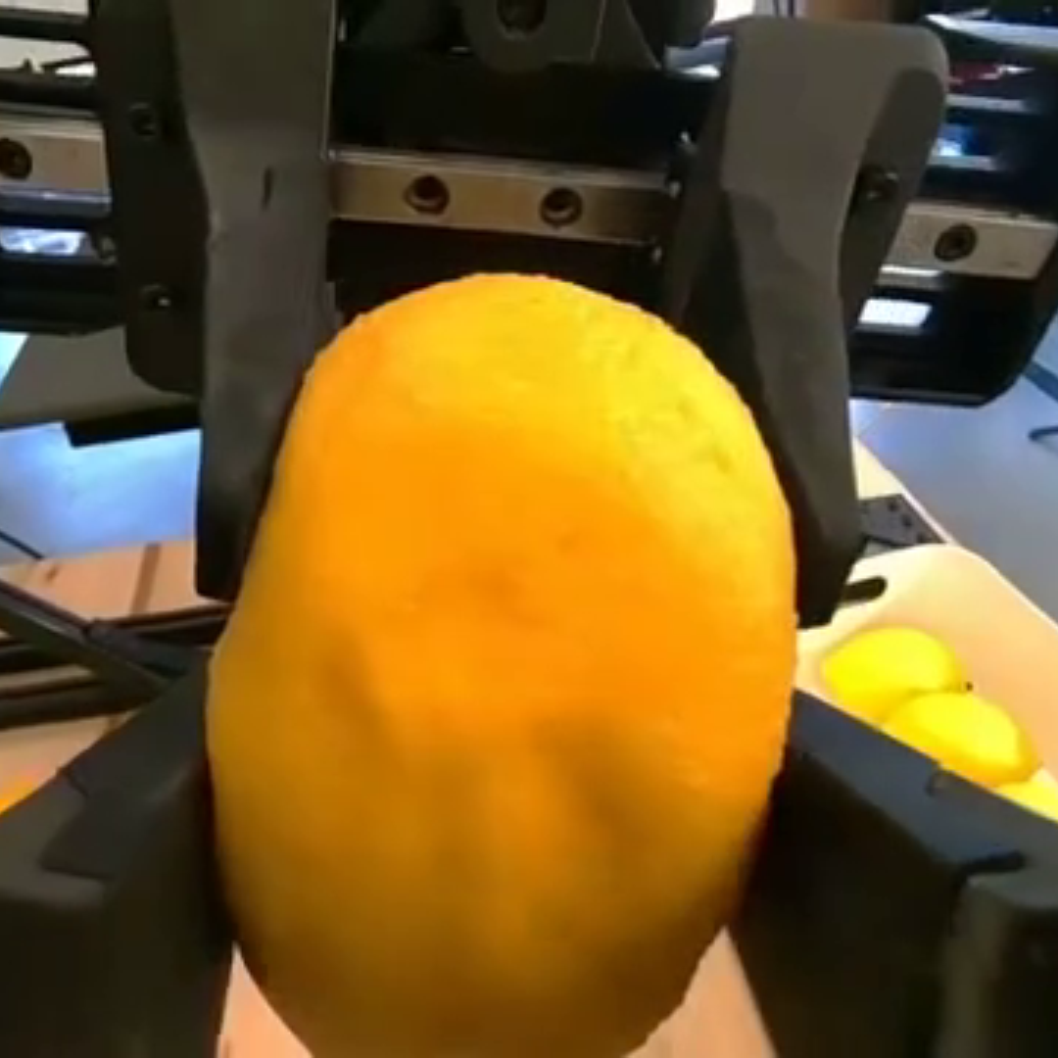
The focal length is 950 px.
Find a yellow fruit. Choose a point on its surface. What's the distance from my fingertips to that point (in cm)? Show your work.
Where the fingertips would meet: at (496, 691), depth ≈ 10.9 cm
Yellow fruit: at (498, 674), depth ≈ 6.9 cm
Ahead = object depth - fingertip depth = 6.9 - 10.9 = -4.0 cm
Right of the fingertips ≈ -0.4 cm
Down from the fingertips ≈ -0.8 cm
Distance = √(ahead² + right² + down²) = √((-4.0)² + (-0.4)² + (-0.8)²) = 4.1 cm
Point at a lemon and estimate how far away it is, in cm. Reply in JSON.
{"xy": [950, 724], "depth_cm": 46.6}
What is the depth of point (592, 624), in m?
0.069
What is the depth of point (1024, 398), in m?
2.363
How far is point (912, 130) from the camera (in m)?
0.118
